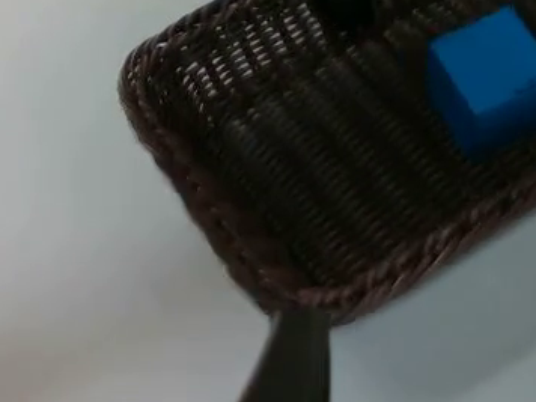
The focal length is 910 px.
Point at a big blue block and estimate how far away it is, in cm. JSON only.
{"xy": [491, 77], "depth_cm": 47.3}
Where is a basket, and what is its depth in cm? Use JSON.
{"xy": [304, 149], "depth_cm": 52.2}
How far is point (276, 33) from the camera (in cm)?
53.1
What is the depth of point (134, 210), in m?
0.519
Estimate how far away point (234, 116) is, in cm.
53.7
